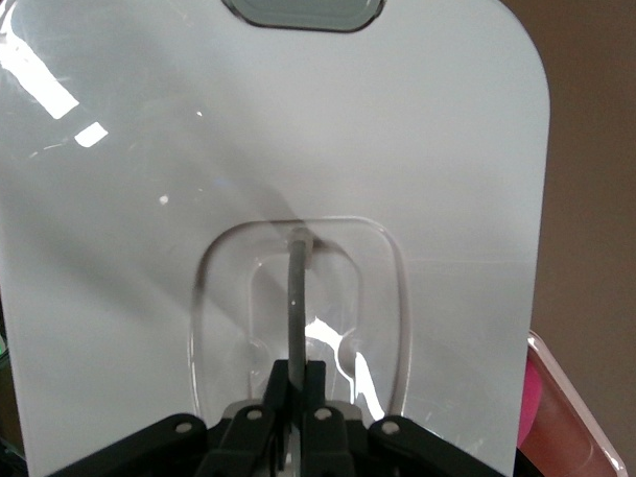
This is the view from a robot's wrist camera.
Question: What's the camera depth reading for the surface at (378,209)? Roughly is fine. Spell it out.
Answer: Eighteen centimetres.

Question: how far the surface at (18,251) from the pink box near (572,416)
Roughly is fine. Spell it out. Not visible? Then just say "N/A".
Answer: Sixty-seven centimetres.

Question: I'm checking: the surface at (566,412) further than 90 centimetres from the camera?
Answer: No.

